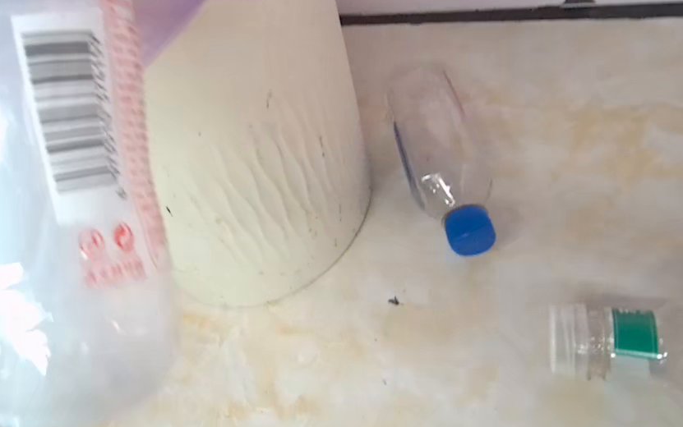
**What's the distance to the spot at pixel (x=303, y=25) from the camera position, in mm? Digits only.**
321

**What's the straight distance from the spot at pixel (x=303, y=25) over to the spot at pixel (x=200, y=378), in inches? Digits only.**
10.9

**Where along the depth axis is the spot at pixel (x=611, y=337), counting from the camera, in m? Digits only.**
0.359

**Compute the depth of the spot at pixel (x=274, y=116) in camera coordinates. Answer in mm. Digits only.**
331

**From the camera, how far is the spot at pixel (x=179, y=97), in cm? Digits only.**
28.0

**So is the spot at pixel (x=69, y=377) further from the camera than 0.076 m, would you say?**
yes

